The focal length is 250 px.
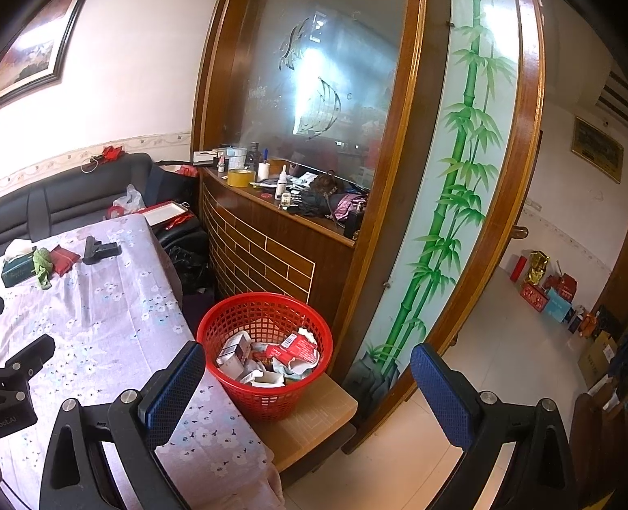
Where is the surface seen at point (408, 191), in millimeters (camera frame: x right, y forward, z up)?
(221, 541, 149)

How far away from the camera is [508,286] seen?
101.10 inches

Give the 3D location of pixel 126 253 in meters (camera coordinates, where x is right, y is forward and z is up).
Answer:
(-0.490, 0.518, 0.011)

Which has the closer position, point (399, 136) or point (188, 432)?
point (188, 432)

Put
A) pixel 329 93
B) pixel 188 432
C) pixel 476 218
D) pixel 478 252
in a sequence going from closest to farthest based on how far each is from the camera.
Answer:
pixel 188 432 < pixel 478 252 < pixel 476 218 < pixel 329 93

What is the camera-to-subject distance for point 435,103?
17.73 inches

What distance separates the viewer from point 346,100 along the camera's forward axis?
658 mm

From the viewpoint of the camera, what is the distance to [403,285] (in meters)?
0.661

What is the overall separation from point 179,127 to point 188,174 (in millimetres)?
601

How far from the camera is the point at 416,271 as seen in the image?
623mm

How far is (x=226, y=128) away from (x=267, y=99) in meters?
0.450

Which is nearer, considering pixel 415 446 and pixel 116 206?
pixel 415 446

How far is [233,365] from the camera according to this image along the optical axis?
0.341m

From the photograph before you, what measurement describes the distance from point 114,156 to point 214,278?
44.88 inches

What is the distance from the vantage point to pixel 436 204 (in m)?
0.543

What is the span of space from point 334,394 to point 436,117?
675 millimetres

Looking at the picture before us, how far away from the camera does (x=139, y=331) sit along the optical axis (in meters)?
0.338

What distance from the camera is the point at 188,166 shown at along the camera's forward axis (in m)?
1.360

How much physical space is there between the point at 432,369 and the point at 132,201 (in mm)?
1627

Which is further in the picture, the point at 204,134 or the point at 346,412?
the point at 204,134

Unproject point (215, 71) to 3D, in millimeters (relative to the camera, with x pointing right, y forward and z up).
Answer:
(-557, 1068, 1080)

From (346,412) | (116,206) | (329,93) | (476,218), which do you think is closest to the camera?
(346,412)

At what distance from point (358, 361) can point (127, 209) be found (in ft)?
4.718
